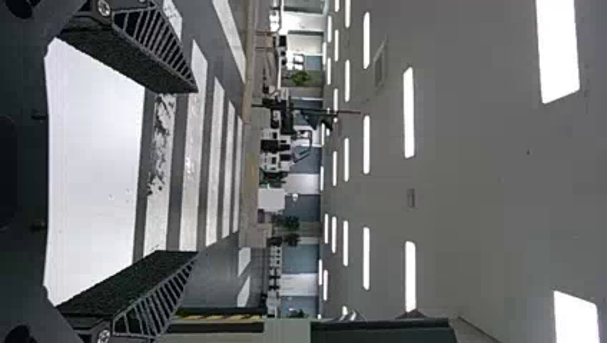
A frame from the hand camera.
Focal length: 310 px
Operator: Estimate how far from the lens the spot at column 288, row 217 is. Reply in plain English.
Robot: Depth: 44.5 ft.
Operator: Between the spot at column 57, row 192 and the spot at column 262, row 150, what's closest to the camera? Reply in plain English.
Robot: The nearer one is the spot at column 57, row 192.
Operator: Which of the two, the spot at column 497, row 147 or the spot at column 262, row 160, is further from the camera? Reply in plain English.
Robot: The spot at column 262, row 160 lies farther out.
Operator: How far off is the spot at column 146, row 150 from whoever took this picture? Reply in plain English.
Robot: Its depth is about 7.4 ft.
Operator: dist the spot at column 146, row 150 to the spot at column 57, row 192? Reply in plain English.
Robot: Straight line: 6.7 ft.
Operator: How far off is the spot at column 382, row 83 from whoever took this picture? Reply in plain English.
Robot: It's roughly 18.5 ft from the lens.
